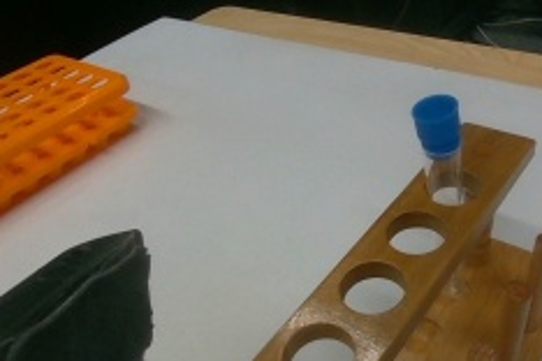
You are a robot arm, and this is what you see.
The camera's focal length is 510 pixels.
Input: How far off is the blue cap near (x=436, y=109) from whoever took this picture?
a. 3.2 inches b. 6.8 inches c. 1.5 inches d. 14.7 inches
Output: b
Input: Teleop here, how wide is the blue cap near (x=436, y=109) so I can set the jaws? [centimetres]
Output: 1.5 centimetres
